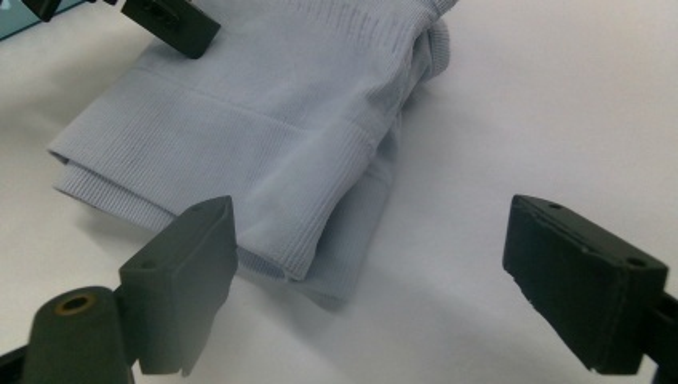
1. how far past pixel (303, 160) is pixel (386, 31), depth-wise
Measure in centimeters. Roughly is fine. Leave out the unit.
3
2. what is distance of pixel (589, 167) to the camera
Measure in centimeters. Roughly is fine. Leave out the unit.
16
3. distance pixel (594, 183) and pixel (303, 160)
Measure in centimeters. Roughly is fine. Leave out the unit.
13
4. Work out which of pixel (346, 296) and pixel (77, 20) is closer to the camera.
pixel (346, 296)
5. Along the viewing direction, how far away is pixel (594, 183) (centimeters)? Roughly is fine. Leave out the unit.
15
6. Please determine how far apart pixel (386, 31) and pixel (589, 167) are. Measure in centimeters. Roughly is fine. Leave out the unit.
11
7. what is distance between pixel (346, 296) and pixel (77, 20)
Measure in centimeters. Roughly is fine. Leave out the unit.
35
